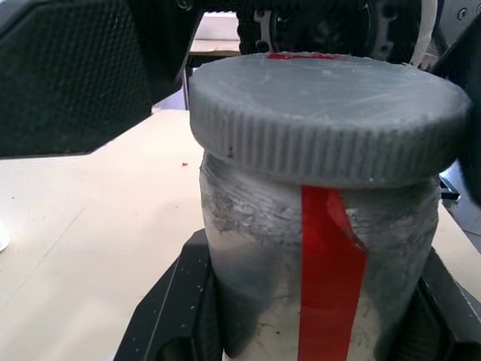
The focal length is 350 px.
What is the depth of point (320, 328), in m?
0.06
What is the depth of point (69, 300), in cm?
25.6
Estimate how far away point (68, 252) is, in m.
0.30
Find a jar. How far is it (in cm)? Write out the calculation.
Pixel: (319, 299)
Opposite edges: (207, 238), (432, 238)
Apparent span = 432 - 207 = 225 px
Physical span: about 4.1 cm
Depth = focal length * physical span / apparent span = 350 * 4.1 / 225 = 6.4 cm
